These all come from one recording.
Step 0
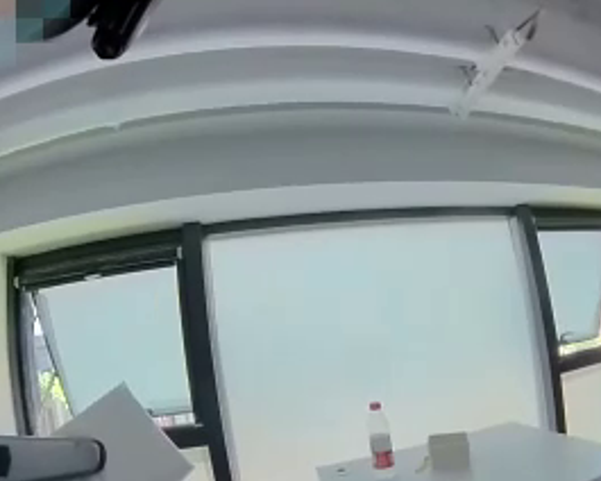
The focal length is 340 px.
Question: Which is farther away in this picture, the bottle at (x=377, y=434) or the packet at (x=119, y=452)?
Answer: Farther: the bottle

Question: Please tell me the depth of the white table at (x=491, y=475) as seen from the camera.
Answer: The depth is 2.1 ft.

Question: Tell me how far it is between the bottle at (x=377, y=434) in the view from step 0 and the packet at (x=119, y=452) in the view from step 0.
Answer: About 2.7 ft.

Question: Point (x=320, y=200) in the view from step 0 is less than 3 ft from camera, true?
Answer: no

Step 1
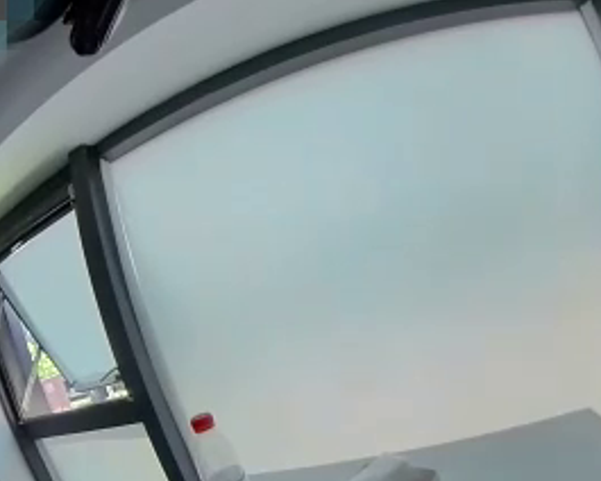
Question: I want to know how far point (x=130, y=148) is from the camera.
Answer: About 3.7 ft from the camera.

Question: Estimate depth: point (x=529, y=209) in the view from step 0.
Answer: 5.4 ft or so.

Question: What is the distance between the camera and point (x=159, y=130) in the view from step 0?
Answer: Approximately 4.2 ft.

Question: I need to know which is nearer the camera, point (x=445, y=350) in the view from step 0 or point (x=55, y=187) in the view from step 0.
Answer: Point (x=55, y=187) in the view from step 0, it seems.

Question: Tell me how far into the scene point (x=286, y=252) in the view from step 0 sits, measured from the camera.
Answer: It's about 5.1 ft away.

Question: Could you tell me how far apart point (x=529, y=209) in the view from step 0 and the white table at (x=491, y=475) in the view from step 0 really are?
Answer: Best guess: 4.8 ft.

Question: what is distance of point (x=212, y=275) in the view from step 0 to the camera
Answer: About 4.9 ft.

